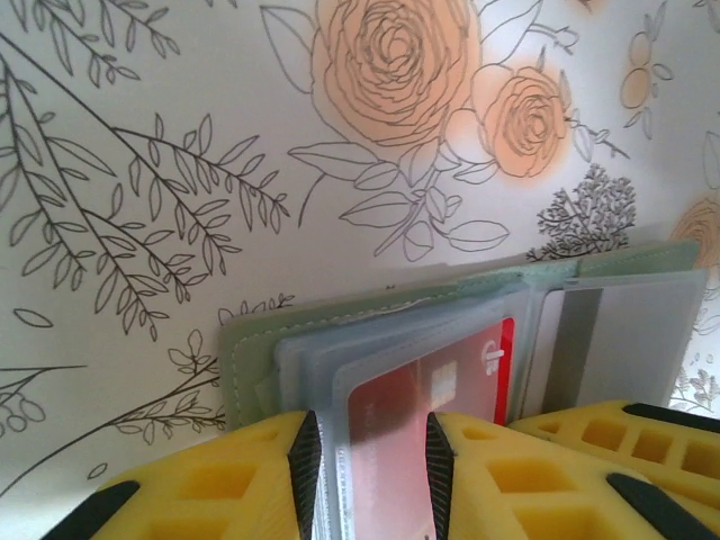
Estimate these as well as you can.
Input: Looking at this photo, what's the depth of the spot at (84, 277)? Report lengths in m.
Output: 0.075 m
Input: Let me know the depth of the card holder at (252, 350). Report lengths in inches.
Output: 3.7 in
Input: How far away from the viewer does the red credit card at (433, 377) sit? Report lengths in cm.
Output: 10.2 cm
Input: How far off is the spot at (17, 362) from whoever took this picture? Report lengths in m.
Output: 0.074 m
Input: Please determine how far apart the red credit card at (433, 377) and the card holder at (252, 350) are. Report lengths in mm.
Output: 42 mm
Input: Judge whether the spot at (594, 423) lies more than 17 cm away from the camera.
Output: nope
